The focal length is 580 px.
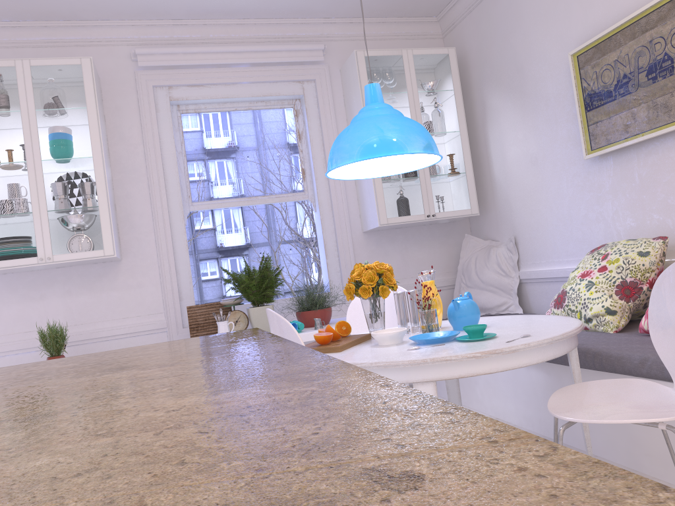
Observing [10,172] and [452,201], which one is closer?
[10,172]

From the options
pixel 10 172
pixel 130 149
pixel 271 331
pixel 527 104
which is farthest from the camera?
pixel 130 149

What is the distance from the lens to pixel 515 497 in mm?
215

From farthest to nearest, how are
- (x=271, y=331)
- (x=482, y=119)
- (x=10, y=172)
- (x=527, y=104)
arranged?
1. (x=482, y=119)
2. (x=527, y=104)
3. (x=10, y=172)
4. (x=271, y=331)

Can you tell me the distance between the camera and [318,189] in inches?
180

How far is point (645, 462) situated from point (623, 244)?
1.12 m

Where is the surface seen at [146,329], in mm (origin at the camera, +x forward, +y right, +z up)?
(4104, -1345, -535)

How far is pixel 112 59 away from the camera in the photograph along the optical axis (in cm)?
420

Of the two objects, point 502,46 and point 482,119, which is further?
point 482,119

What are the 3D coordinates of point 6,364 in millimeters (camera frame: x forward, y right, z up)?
(3876, -2196, -741)

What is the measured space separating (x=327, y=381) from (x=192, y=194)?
4.11m

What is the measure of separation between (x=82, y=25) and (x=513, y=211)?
10.9ft

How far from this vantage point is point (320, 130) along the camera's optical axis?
461cm

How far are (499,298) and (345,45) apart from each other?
233 centimetres

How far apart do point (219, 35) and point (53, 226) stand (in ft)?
6.17

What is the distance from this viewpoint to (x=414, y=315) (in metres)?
2.58

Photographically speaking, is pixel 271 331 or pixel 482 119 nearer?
pixel 271 331

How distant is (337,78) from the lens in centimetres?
464

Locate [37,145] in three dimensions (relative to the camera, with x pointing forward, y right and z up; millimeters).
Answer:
(3659, -1880, 671)

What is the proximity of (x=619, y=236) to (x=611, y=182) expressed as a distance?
303 mm

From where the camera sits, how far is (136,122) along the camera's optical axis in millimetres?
4210

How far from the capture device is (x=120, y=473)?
1.03ft

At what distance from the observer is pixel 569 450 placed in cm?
26
